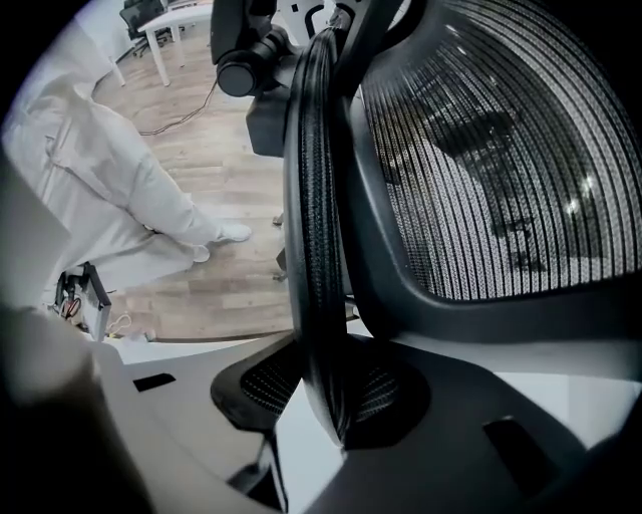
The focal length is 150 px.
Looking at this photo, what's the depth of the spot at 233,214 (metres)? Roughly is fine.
I'd say 0.85 metres.
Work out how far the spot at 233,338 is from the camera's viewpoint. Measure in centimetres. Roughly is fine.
The depth is 81 centimetres.
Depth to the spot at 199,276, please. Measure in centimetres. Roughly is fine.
Somewhere near 77 centimetres.
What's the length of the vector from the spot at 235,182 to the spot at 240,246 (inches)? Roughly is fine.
17 inches
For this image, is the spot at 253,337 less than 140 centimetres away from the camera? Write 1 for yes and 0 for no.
1
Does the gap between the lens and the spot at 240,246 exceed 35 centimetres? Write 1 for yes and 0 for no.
1
